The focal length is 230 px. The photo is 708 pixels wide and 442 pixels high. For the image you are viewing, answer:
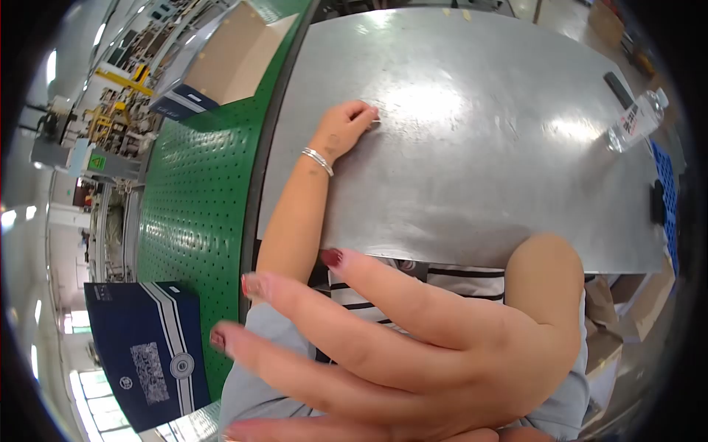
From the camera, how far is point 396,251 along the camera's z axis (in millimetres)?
335

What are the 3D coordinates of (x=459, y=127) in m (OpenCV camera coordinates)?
(0.184, -0.165, 0.320)

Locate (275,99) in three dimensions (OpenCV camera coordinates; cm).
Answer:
(-17.4, -29.7, 44.9)

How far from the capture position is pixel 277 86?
459 mm

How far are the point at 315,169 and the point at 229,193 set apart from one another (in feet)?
0.86

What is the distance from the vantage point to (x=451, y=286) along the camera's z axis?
0.41m

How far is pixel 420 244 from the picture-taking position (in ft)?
1.07

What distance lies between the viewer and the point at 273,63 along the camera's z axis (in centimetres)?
48.2

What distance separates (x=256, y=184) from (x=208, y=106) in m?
0.39

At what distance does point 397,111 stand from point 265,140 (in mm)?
279

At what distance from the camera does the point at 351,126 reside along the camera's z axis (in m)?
0.32

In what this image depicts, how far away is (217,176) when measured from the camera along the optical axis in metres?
0.49

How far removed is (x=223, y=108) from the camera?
1.724ft

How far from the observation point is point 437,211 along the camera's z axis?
320 mm

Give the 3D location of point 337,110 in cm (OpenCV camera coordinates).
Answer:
(-2.0, -18.4, 32.9)

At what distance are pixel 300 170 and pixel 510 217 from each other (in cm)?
32.7
